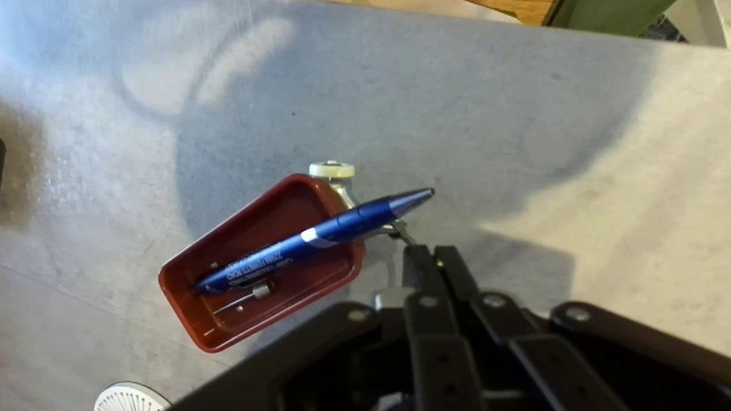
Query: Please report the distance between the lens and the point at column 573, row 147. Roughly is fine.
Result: The camera is 21cm from the point at column 573, row 147.
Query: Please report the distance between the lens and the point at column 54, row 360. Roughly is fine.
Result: The camera is 40cm from the point at column 54, row 360.
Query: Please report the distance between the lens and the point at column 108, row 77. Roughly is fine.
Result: The camera is 30cm from the point at column 108, row 77.
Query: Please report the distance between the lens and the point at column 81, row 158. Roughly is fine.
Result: The camera is 33cm from the point at column 81, row 158.
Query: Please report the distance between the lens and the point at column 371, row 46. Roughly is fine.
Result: The camera is 23cm from the point at column 371, row 46.
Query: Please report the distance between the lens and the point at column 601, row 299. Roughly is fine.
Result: The camera is 22cm from the point at column 601, row 299.
